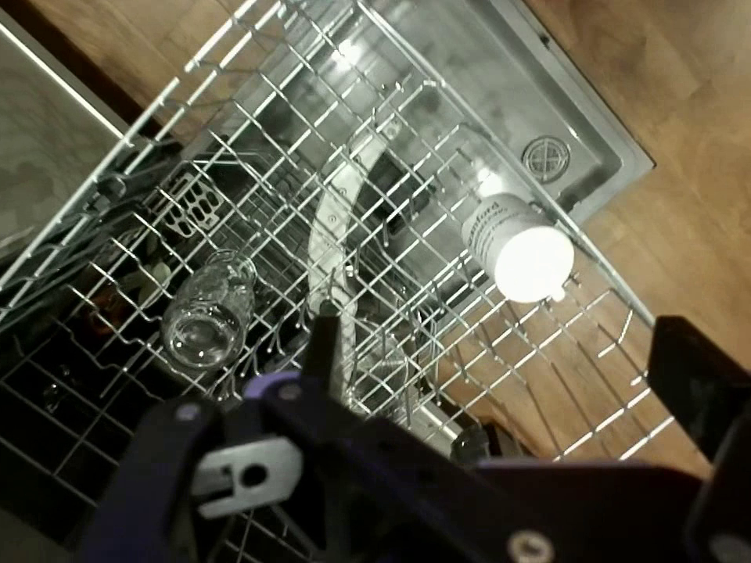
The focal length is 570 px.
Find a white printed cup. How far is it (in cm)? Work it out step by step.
Position in the image: (533, 261)
Edge pixels: (492, 279), (546, 223)
Size in the image = √((546 - 492)² + (279 - 223)²) = 78 px
Real size ≈ 7.3 cm
Distance = focal length · real size / size in the image = 570 · 7.3 / 78 = 53.3 cm
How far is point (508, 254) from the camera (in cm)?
54.6
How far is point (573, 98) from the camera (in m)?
0.998
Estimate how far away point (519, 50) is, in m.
0.970
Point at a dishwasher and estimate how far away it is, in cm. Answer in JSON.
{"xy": [514, 101], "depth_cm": 100.2}
